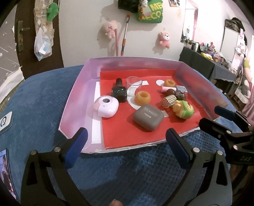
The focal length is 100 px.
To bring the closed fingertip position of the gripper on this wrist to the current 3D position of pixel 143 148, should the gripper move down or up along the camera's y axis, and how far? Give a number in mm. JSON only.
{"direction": "down", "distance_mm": 40}

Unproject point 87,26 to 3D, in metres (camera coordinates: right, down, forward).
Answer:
(-0.470, -0.924, 0.882)

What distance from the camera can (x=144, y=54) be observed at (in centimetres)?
126.9

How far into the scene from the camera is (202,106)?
221mm

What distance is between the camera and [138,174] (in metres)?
0.110

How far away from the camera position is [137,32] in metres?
1.031

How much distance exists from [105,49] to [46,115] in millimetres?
1224

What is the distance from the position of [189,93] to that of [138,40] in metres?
1.161

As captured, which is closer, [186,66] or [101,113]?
[101,113]

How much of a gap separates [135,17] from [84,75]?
1.214 m

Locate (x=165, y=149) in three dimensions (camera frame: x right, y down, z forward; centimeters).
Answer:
(6.6, 8.0, 13.9)

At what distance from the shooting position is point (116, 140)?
0.483ft

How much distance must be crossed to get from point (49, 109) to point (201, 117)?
1.202 ft

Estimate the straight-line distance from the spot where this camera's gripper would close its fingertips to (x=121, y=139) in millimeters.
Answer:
34

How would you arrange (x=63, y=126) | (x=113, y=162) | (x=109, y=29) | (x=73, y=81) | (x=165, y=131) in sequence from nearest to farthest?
(x=63, y=126) < (x=113, y=162) < (x=165, y=131) < (x=73, y=81) < (x=109, y=29)

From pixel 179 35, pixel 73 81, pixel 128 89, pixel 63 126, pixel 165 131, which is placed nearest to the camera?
pixel 63 126

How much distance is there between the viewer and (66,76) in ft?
0.985

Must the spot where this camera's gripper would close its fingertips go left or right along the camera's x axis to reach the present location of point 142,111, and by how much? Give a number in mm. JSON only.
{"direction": "right", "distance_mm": 29}

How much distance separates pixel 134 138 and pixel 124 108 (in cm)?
6.9

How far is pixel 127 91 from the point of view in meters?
0.241

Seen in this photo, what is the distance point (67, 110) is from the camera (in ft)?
0.358

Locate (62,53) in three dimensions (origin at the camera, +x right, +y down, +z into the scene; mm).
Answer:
(-880, -663, 1036)

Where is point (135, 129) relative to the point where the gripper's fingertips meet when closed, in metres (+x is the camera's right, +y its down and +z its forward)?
(0.016, 0.014, 0.036)

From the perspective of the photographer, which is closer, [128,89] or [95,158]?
[95,158]

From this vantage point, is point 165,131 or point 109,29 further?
point 109,29

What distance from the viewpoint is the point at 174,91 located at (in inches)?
8.89

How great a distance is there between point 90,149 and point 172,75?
1.088ft
